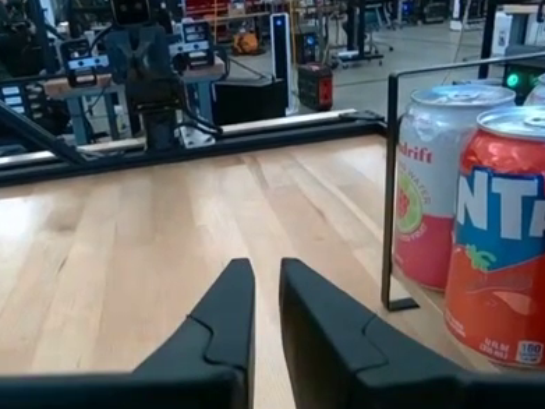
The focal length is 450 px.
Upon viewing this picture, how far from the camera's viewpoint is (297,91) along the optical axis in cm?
453.0

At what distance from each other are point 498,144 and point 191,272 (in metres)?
0.292

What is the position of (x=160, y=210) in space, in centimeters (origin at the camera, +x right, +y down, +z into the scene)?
(-14.1, 0.7, 55.8)

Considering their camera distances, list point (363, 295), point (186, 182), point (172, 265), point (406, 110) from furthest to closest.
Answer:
1. point (186, 182)
2. point (172, 265)
3. point (363, 295)
4. point (406, 110)

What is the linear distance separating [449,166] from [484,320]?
0.275 feet

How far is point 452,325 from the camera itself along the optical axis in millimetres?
268

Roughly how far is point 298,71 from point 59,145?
400.5cm

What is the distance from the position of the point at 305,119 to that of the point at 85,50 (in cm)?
46.6

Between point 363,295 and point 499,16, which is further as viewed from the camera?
point 499,16

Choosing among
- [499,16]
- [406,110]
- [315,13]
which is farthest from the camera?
[315,13]

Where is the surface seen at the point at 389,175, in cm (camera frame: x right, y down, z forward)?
(8.0, -2.0, 32.6)

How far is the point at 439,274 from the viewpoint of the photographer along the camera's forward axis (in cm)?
29.5

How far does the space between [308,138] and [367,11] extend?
456.8cm

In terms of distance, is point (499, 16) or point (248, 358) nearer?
point (248, 358)

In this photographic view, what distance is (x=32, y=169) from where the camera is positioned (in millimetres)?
689

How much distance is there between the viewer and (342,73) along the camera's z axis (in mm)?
4896

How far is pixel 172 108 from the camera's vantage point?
70.8 cm

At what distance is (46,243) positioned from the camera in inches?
19.45

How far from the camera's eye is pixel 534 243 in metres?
0.211

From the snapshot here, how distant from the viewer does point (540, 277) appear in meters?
0.216

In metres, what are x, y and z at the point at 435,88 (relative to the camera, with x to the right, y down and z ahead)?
(0.100, -0.072, 0.295)

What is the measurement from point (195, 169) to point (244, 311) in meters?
0.626

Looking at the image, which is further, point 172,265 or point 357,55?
point 357,55
